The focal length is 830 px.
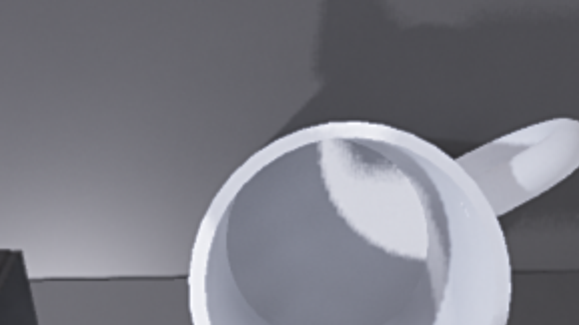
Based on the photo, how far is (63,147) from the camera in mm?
256

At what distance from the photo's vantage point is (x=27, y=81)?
0.26 meters

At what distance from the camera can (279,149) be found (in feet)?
0.57

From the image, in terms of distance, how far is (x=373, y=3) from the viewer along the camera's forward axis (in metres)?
0.26

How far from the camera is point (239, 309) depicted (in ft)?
0.75

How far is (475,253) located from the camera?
0.625 feet

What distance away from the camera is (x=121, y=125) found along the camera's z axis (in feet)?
0.84

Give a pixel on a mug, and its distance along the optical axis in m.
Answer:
(365, 275), 0.252 m
